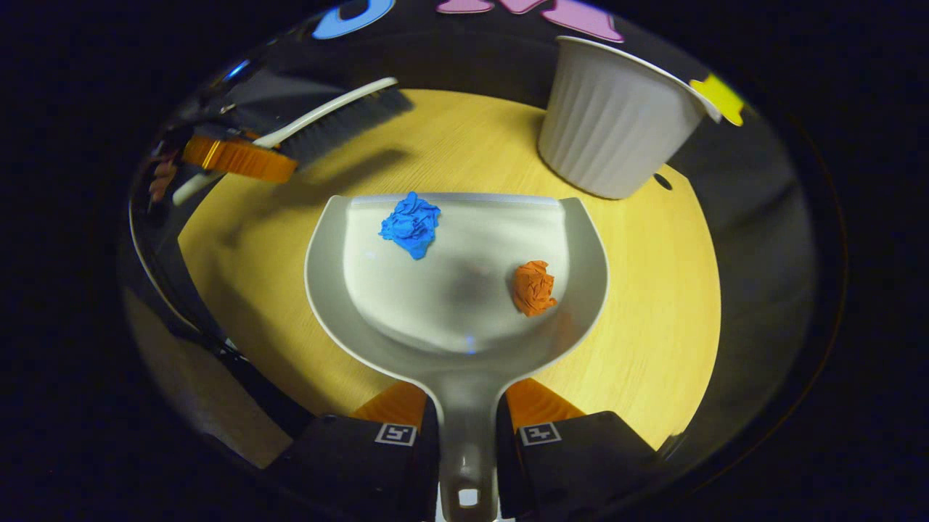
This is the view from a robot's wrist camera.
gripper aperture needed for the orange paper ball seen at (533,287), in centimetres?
2.9

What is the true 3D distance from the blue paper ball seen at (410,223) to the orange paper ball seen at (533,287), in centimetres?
10.0

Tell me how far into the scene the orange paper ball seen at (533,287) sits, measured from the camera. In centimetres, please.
15.1

